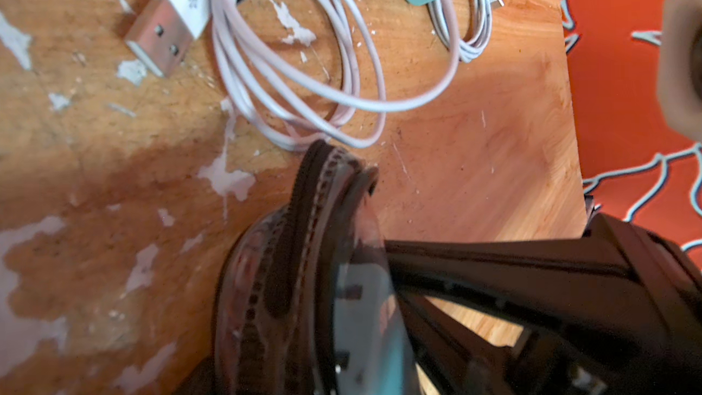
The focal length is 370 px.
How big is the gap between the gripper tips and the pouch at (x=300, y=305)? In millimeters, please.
About 36 millimeters.
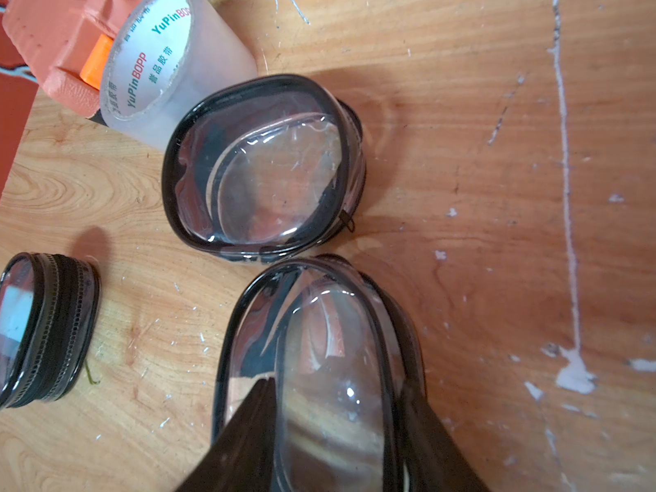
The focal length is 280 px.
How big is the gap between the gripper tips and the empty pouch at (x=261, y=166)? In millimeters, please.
About 125 millimeters.
